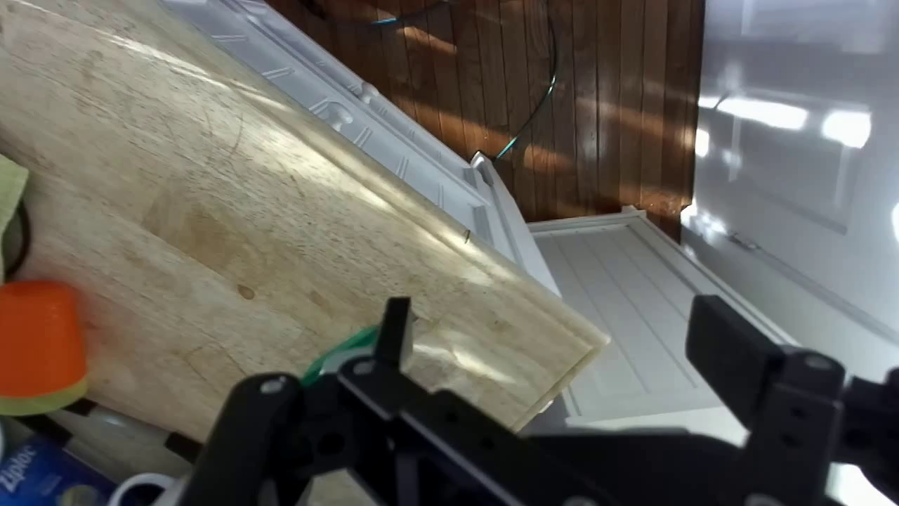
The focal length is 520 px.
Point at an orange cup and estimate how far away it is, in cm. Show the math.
Position in the image: (38, 341)
Edge pixels: (44, 280), (44, 413)
Size in pixels = 413 - 280 = 133 px
Physical size ~ 11.6 cm
Distance from the camera = focal length * physical size / size in pixels = 520 * 11.6 / 133 = 45.4 cm
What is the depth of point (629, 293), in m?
1.02
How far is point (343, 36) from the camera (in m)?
1.31
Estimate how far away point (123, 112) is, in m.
0.43
